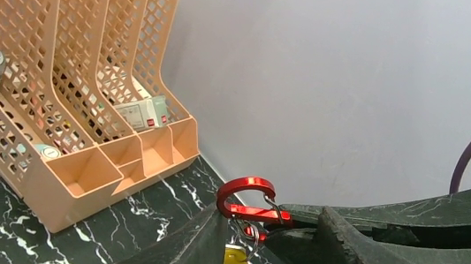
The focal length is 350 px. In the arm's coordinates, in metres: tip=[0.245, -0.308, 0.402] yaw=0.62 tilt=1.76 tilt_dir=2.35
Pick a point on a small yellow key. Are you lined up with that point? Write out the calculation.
Small yellow key: at (231, 253)
Going straight down, the gripper lands at: (270, 211)
Error right in the picture ≈ 0.000 m
Error up in the picture ≈ -0.006 m
Picture right, in the arm's axes = (cos(yaw), sin(yaw)) = (cos(0.62), sin(0.62)) = (0.814, 0.581)
Picture up, in the arm's axes = (-sin(yaw), cos(yaw)) = (-0.581, 0.814)
Move = error right * picture right + error up * picture up = 0.000 * (0.814, 0.581) + (-0.006) * (-0.581, 0.814) = (0.003, -0.005) m
Goal = tip + move = (0.245, -0.308) + (0.003, -0.005) = (0.248, -0.313) m
Length of the move = sqrt(0.003^2 + (-0.005)^2) = 0.006 m
Lined up (within 0.02 m)? 0.006 < 0.02, so yes
